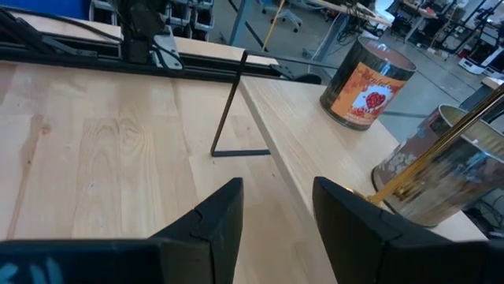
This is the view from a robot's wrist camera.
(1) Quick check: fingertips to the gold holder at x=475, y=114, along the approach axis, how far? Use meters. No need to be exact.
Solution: 0.04
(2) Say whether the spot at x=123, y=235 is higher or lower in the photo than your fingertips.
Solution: lower
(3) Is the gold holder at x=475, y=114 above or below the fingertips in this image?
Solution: above
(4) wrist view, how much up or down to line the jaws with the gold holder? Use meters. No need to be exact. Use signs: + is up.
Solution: 0.02
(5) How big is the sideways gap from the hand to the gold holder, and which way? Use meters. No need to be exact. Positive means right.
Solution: 0.11
